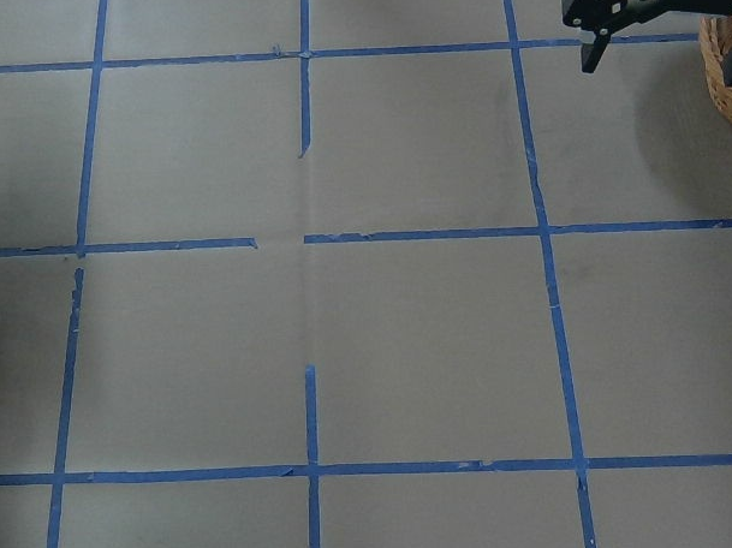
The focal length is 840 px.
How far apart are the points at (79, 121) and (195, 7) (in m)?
0.206
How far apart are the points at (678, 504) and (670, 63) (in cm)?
48.8
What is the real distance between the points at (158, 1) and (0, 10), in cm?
19.6
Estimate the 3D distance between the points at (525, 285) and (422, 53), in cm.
30.7
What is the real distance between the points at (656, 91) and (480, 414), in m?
0.427
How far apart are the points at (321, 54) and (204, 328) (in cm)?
35.8
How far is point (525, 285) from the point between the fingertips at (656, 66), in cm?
33.3
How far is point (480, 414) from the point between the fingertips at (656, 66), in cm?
37.3
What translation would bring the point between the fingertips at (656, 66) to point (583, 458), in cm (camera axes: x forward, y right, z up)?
22.1, 2.9, -31.3
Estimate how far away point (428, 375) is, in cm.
81.7
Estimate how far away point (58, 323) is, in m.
0.862
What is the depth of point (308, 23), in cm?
99.9
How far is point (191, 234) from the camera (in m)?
0.895
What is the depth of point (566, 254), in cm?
86.2
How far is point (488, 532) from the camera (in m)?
0.754
